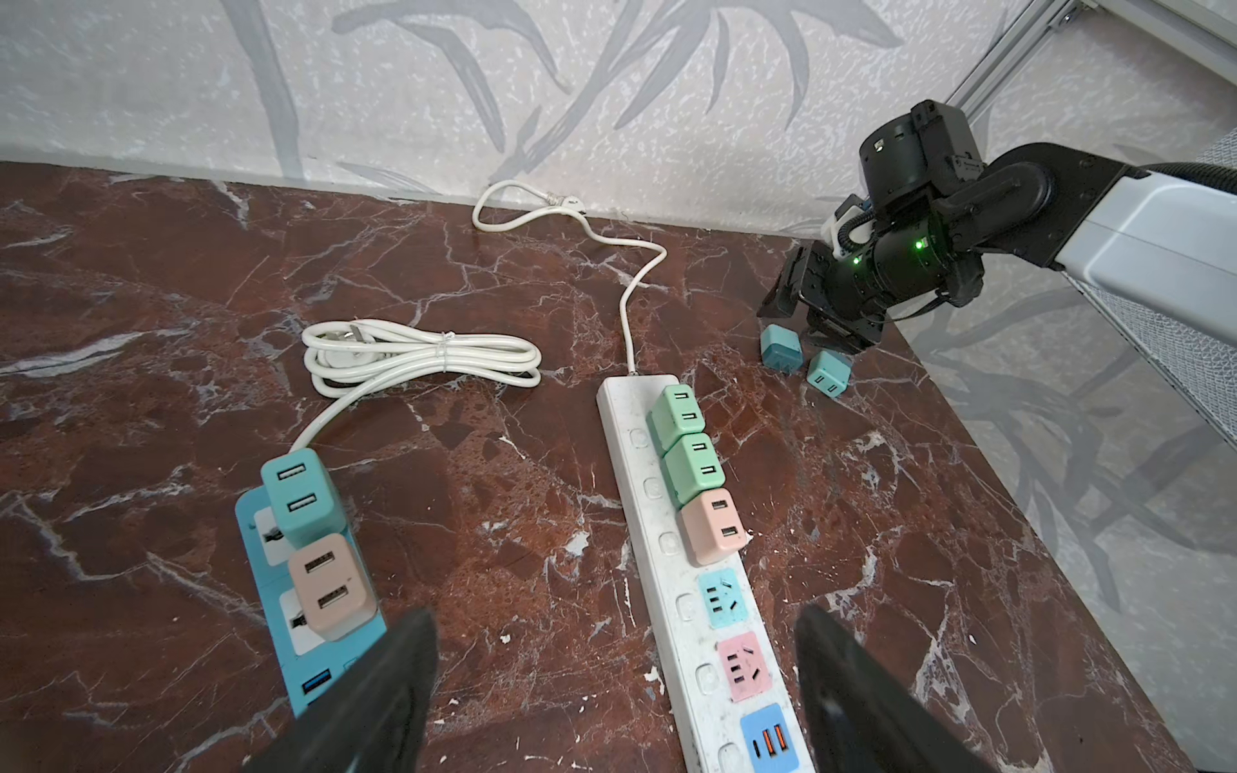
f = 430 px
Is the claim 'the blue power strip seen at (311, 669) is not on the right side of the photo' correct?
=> Yes.
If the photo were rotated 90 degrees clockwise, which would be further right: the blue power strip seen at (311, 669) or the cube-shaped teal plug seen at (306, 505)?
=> The cube-shaped teal plug.
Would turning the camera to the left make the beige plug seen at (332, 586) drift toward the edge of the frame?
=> No.
